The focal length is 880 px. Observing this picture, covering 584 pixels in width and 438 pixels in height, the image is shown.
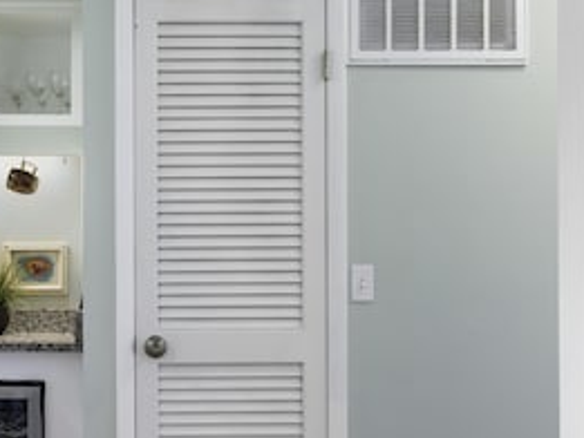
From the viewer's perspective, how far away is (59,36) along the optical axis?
3309mm

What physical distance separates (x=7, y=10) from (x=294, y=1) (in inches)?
43.4

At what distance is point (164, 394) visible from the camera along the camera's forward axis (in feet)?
8.95

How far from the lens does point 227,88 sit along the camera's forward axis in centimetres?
285

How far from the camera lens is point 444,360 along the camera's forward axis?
285cm

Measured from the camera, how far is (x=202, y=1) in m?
2.84

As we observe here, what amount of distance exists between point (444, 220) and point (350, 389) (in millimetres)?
608

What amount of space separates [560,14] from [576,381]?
0.62 metres

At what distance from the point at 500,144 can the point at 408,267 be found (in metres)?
0.48

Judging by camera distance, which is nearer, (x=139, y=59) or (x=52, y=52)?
(x=139, y=59)

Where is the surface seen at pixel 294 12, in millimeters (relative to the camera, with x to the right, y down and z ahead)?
(-5, -644, 2888)

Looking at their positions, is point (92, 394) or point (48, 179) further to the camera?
point (48, 179)

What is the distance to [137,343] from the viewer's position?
2721mm

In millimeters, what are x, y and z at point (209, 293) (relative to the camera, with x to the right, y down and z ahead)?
(-263, 238, 2785)

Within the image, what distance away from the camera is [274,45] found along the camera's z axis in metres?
2.88

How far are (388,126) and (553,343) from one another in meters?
0.85

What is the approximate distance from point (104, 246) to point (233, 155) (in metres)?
0.50

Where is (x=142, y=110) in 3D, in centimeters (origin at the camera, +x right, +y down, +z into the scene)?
(-48, -34, 279)

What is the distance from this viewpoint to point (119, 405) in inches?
105

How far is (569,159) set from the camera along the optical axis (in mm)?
1578

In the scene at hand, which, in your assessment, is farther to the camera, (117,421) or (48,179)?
(48,179)
